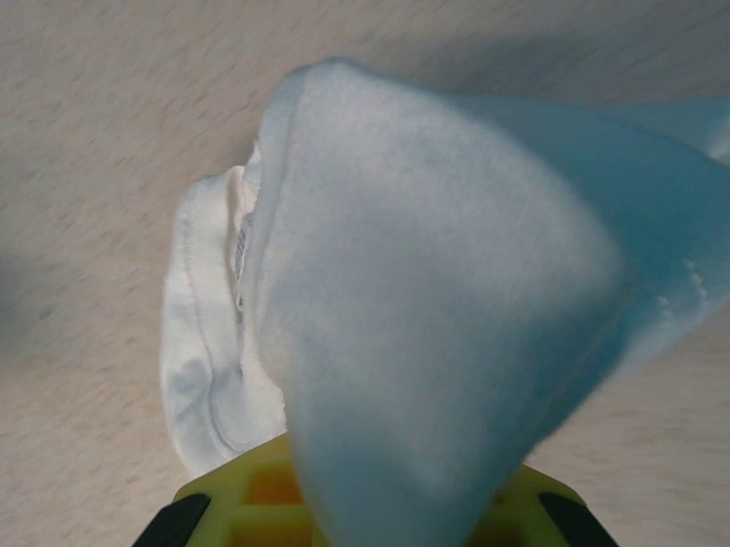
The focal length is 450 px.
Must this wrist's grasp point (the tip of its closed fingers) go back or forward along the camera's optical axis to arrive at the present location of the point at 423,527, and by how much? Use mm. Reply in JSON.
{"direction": "back", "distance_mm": 35}

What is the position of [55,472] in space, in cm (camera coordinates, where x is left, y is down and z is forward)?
(21.9, 13.7, 31.0)

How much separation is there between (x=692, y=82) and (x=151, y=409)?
34.9cm

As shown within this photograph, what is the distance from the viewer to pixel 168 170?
293 millimetres

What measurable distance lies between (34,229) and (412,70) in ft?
0.97

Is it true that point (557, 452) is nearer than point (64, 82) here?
Yes

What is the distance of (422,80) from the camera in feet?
0.80

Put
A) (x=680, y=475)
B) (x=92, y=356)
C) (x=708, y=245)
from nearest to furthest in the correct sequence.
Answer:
(x=708, y=245), (x=680, y=475), (x=92, y=356)

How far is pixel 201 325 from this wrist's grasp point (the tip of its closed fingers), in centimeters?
16.4

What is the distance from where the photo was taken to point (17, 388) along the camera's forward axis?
326mm

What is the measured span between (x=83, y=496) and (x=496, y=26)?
0.39 meters

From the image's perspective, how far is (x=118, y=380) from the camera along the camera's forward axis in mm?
297

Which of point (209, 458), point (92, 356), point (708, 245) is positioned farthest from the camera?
point (92, 356)

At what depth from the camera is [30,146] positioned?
0.34m

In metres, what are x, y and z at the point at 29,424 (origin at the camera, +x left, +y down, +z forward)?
(0.245, 0.106, 0.320)

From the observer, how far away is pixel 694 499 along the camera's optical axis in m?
0.19

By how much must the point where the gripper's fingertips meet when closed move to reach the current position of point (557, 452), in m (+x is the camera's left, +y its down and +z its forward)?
(-0.090, 0.049, 0.119)

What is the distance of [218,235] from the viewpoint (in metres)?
0.23

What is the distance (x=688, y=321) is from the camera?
18.4cm

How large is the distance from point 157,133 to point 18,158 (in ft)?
0.44

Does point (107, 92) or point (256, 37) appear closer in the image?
point (256, 37)

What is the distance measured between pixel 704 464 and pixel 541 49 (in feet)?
0.69

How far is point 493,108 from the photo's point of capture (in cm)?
22.1

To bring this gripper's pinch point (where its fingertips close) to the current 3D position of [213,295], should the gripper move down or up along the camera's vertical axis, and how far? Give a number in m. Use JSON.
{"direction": "up", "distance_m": 0.026}

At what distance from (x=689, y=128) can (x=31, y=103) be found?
43.0cm

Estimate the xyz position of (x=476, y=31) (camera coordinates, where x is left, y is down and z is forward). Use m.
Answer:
(-0.058, -0.131, 0.235)
